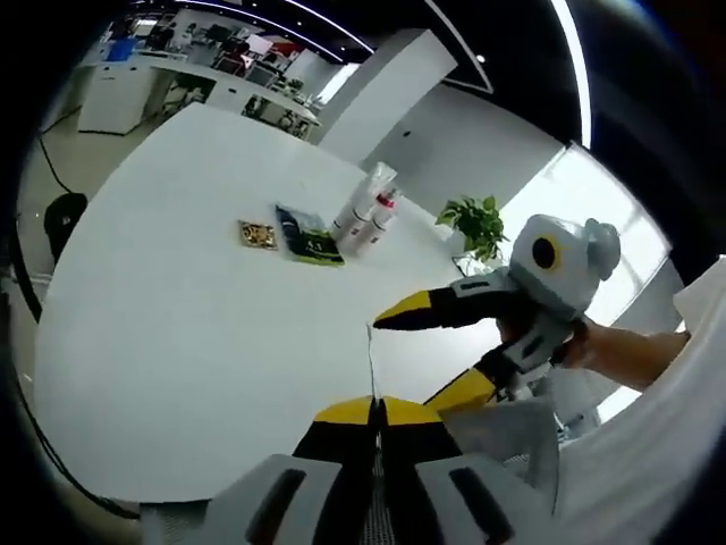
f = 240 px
measured depth of the potted plant at (477, 224): 108cm
measured depth of the dark green sachet at (309, 236): 42cm
measured depth of the spot at pixel (463, 294): 18cm
measured depth of the spot at pixel (507, 209): 231cm
measured depth of the spot at pixel (520, 422): 23cm
measured depth of the spot at pixel (396, 199): 47cm
estimated depth of the spot at pixel (418, 201): 302cm
distance camera to the spot at pixel (217, 125): 50cm
